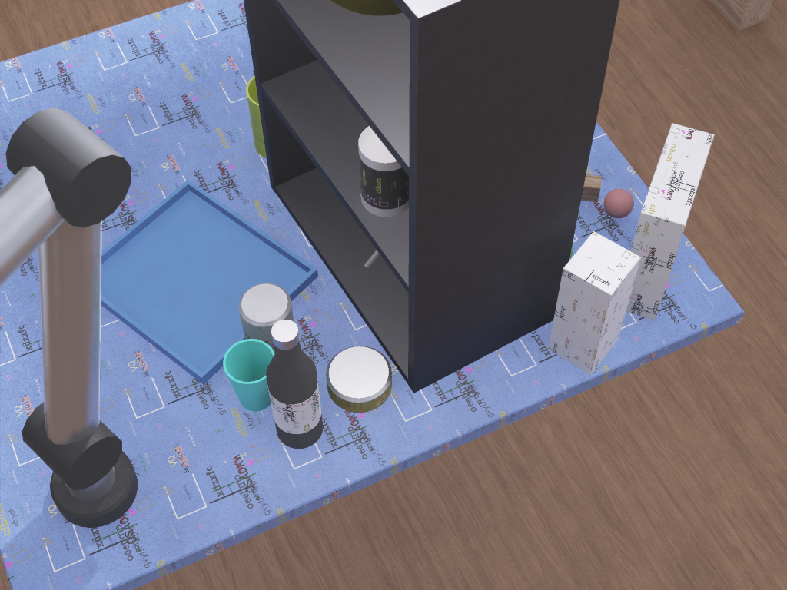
Is the ball at 619,203 nearer to the camera than the box at 666,215, or the other way round?
box
dist the cup at 249,368 to the box at 666,215 in feet? Just the number.
1.8
Depth to the cup at 249,368, please. [feet] Just the number.
5.0
I'd like to know the distance between the surface at 195,46 and the ball at 619,203. [feet] Just the number.
2.4
What's the range from the camera to the surface at 350,71 in feet? Just the number.
4.2
I'm wondering how far the surface at 509,346 is from the surface at 721,221. [feet] Just the number.
3.8
In this image, which is closer: the surface at 274,302 or the surface at 721,221?
surface at 274,302
Is distance camera to the surface at 195,46 smaller than 4.1 feet? True or false?
false
